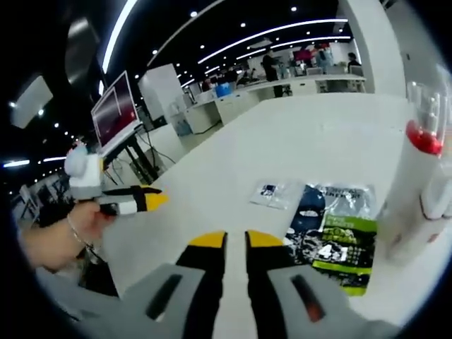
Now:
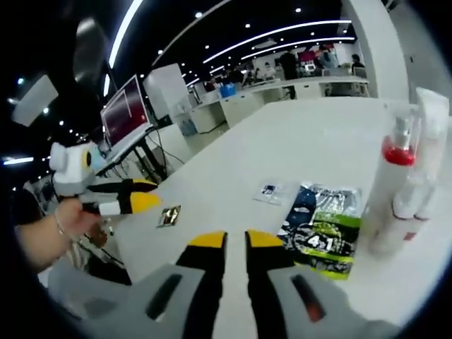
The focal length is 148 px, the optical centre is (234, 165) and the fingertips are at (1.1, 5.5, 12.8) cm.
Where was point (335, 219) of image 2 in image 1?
[349, 223]
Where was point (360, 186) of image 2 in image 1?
[371, 183]
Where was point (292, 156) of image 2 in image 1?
[293, 152]
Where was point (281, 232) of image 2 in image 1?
[285, 241]
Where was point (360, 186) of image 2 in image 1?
[371, 182]
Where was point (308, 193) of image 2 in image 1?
[314, 193]
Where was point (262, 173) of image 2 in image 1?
[259, 172]
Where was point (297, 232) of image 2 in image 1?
[305, 241]
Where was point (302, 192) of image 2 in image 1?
[308, 192]
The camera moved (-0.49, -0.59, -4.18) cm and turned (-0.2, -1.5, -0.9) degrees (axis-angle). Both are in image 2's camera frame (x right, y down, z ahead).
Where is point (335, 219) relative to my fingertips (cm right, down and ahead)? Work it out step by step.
In image 1: (349, 223)
Lens distortion: too large to triangulate
Depth by eye ≈ 16.9 cm
Right of the camera ≈ 14.9 cm
Down from the camera ≈ 7.8 cm
From the fingertips = (right, down, depth) - fingertips = (14.9, 7.8, 16.9) - (1.1, 5.5, 12.8) = (13.8, 2.3, 4.1) cm
Between the fingers? no
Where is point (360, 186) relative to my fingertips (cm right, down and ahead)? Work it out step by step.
In image 1: (371, 183)
Lens distortion: too large to triangulate
Depth by eye ≈ 19.2 cm
Right of the camera ≈ 22.7 cm
Down from the camera ≈ 3.8 cm
From the fingertips = (right, down, depth) - fingertips = (22.7, 3.8, 19.2) - (1.1, 5.5, 12.8) = (21.6, -1.7, 6.4) cm
Between the fingers? no
